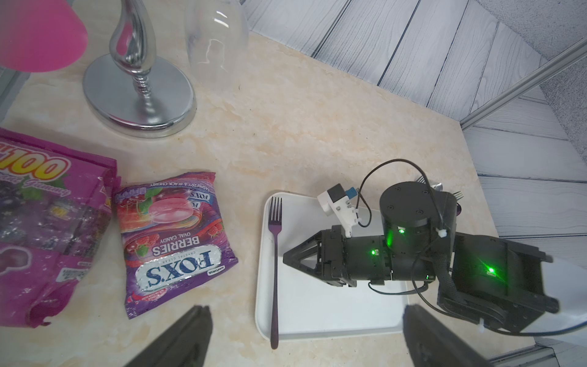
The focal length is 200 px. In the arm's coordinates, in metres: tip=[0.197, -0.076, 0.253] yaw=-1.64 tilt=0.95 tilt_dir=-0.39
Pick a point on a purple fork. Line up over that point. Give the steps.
Purple fork: pixel (276, 203)
Spot straight below the gripper: (231, 295)
Offset right in the picture ≈ 0.059 m
Offset up in the picture ≈ 0.139 m
Picture right, in the arm's axes = (cos(yaw), sin(yaw)) = (cos(-1.64), sin(-1.64)) = (-0.069, -0.998)
Picture up, in the arm's axes = (-sin(yaw), cos(yaw)) = (0.998, -0.069)
Move = offset right × picture right + offset up × picture up = 0.059 × (-0.069, -0.998) + 0.139 × (0.998, -0.069) = (0.135, -0.068) m
Goal = tip + move = (0.197, -0.076) + (0.135, -0.068) = (0.332, -0.144) m
Distance to move = √(0.135² + (-0.068)²) = 0.151 m
Already lined up (within 0.02 m)? 0.151 ≥ 0.02, so no
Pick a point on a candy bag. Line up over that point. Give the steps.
Candy bag: pixel (178, 251)
Spot straight below the gripper: (231, 295)
Offset right in the picture ≈ -0.077 m
Offset up in the picture ≈ 0.050 m
Picture right, in the arm's axes = (cos(yaw), sin(yaw)) = (cos(-1.64), sin(-1.64)) = (-0.069, -0.998)
Picture up, in the arm's axes = (-sin(yaw), cos(yaw)) = (0.998, -0.069)
Move = offset right × picture right + offset up × picture up = -0.077 × (-0.069, -0.998) + 0.050 × (0.998, -0.069) = (0.055, 0.073) m
Goal = tip + move = (0.197, -0.076) + (0.055, 0.073) = (0.252, -0.003) m
Distance to move = √(0.055² + 0.073²) = 0.091 m
Already lined up (within 0.02 m)? 0.091 ≥ 0.02, so no
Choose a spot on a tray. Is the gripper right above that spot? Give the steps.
Tray: pixel (323, 311)
Spot straight below the gripper: (231, 295)
Offset right in the picture ≈ 0.147 m
Offset up in the picture ≈ -0.023 m
Picture right, in the arm's axes = (cos(yaw), sin(yaw)) = (cos(-1.64), sin(-1.64)) = (-0.069, -0.998)
Picture up, in the arm's axes = (-sin(yaw), cos(yaw)) = (0.998, -0.069)
Move = offset right × picture right + offset up × picture up = 0.147 × (-0.069, -0.998) + (-0.023) × (0.998, -0.069) = (-0.033, -0.145) m
Goal = tip + move = (0.197, -0.076) + (-0.033, -0.145) = (0.164, -0.221) m
Distance to move = √((-0.033)² + (-0.145)²) = 0.149 m
Lined up (within 0.02 m)? 0.149 ≥ 0.02, so no
